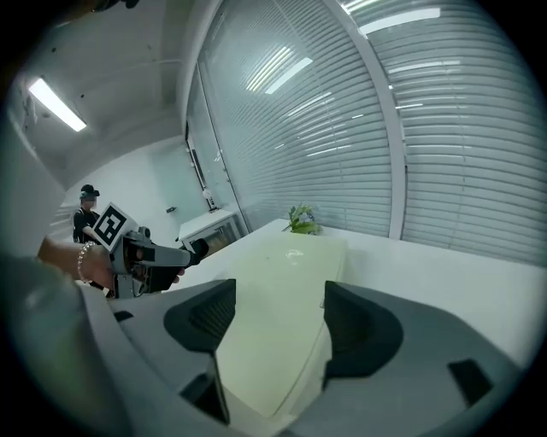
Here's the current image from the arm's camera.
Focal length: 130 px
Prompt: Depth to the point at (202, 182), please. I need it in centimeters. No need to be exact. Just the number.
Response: 261

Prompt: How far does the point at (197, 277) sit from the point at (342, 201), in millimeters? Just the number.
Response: 555

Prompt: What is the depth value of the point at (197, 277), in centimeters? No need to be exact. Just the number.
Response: 38

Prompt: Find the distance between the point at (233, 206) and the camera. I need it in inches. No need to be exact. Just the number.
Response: 49

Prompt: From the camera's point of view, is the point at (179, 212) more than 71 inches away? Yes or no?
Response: Yes.

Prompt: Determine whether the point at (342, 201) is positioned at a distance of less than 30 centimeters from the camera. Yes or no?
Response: No.

